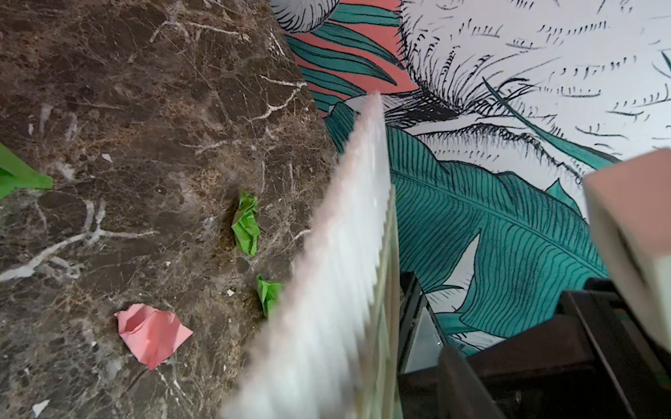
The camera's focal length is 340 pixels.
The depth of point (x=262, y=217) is 16.7 inches.
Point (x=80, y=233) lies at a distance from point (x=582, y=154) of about 25.2 inches.
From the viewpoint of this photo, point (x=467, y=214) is 25.0 inches away.
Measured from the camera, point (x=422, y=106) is 23.3 inches away.
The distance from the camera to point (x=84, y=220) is 11.1 inches.
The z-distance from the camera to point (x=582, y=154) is 20.3 inches.
